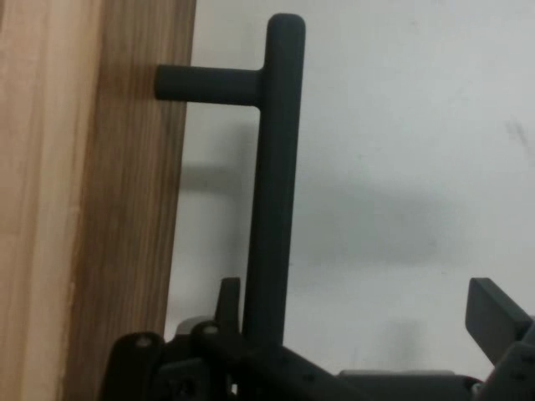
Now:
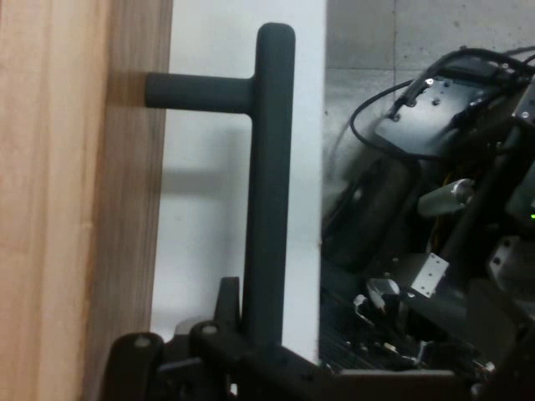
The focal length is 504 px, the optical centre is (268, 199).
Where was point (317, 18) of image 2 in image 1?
out of view
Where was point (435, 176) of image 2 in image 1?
out of view
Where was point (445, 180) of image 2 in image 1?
out of view
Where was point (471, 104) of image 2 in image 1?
out of view
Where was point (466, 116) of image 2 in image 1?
out of view
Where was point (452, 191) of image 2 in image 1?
out of view
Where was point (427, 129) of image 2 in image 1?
out of view
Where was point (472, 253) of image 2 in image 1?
out of view
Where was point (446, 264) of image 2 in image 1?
out of view
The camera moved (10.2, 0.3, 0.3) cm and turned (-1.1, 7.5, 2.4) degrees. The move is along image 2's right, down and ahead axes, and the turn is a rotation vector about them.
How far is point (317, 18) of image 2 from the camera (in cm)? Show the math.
Same point in image 1: out of view, so can't triangulate
Depth ≈ 33.3 cm
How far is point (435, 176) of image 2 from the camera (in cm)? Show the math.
Same point in image 1: out of view, so can't triangulate
Depth ≈ 104.7 cm
